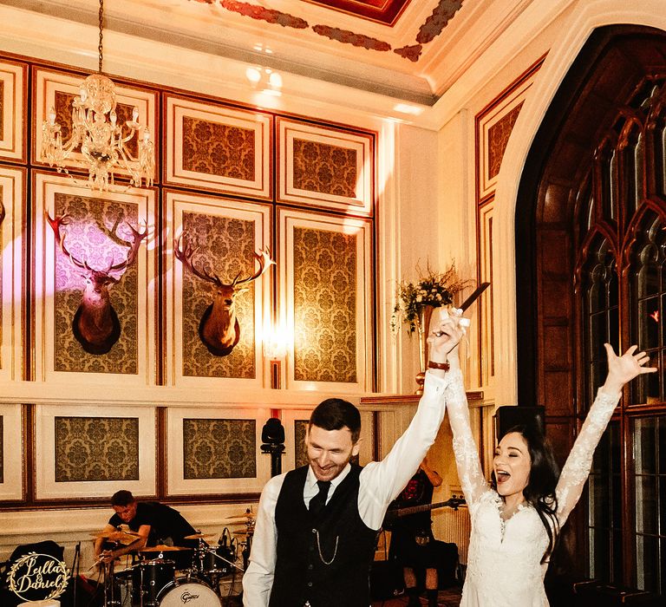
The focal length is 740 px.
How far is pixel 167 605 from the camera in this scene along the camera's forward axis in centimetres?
509

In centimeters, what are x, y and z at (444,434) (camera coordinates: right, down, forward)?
(109, 128, 727)

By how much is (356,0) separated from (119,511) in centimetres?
514

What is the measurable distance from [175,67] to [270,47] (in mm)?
1025

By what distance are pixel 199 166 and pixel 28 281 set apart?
6.49 ft

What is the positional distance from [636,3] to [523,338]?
282 centimetres

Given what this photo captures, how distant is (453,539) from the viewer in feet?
23.9

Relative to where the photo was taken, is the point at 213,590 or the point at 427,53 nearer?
the point at 213,590

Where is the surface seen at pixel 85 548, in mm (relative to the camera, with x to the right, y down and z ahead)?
(-2140, 2117, 6422)

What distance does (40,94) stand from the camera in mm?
6754

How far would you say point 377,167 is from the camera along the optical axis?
27.0ft

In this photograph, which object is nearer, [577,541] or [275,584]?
[275,584]

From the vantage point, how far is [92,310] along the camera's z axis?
669cm

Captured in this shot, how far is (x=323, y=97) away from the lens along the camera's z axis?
782 cm

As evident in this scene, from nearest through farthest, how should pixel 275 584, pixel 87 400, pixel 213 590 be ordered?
pixel 275 584 → pixel 213 590 → pixel 87 400

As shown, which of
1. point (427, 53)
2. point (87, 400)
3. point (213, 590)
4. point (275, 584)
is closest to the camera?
point (275, 584)

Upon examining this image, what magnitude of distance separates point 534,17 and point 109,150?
3.85 meters

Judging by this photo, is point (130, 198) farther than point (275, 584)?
Yes

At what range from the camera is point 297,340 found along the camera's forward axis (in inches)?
301

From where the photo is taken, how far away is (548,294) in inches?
259

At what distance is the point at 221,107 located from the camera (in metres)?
7.52

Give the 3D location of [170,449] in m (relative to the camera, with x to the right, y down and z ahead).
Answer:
(-1.51, 1.36, 6.91)

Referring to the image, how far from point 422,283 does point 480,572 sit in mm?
4831
